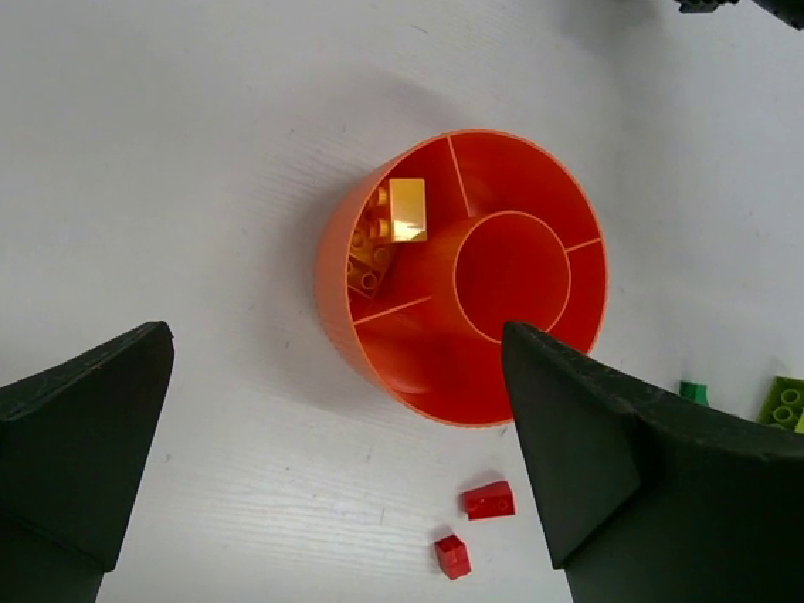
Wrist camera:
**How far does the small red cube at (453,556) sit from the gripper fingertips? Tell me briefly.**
0.277 m, roughly.

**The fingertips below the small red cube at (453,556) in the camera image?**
No.

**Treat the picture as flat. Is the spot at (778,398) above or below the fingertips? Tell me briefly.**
In the picture, the spot at (778,398) is below the fingertips.

